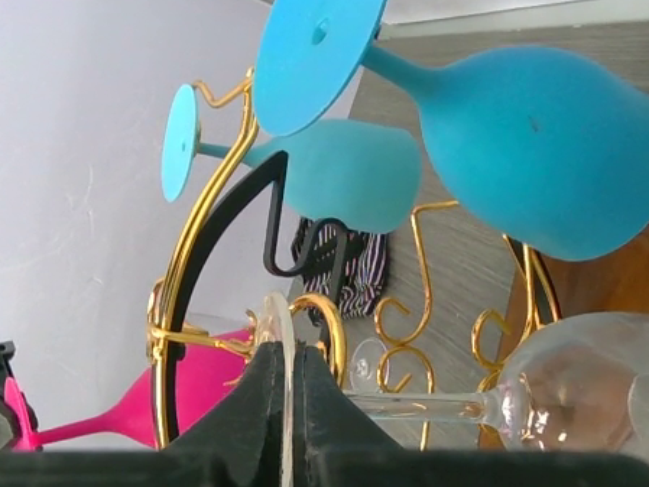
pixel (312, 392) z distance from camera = 103 mm
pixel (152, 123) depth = 745 mm
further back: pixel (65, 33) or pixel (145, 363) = pixel (145, 363)
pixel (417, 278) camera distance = 572 mm
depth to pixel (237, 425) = 87 mm
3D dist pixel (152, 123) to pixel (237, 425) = 716 mm
